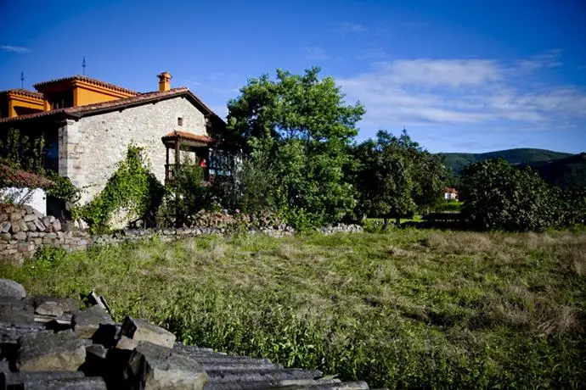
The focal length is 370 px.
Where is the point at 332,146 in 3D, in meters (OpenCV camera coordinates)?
(2.32, -2.86, 21.45)

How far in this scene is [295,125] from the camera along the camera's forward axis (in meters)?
21.1

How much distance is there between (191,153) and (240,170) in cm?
425

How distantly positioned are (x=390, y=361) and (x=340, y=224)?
1739 centimetres

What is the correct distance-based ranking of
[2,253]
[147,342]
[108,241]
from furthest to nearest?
[108,241] > [2,253] > [147,342]

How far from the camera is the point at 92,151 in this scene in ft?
56.1

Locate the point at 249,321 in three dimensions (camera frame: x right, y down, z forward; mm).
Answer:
(-679, 1970, 5676)

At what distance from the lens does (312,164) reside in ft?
67.0

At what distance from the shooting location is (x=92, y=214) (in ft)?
55.1

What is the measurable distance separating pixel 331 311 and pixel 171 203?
43.5ft

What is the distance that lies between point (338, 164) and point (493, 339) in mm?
15853

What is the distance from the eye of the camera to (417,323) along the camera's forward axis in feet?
23.1

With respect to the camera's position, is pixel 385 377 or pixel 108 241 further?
pixel 108 241

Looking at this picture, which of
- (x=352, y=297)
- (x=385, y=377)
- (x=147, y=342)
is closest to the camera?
(x=147, y=342)

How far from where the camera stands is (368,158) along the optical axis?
979 inches

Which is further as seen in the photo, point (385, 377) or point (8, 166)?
point (8, 166)

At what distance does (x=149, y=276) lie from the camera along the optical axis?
985cm

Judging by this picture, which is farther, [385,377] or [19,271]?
[19,271]

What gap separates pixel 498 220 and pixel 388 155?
756cm

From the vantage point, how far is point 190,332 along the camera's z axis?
5.21m

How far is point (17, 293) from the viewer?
5.19 metres

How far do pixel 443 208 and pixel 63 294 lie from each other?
45868mm

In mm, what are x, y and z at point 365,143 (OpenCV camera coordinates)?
(5354, -3788, 26969)
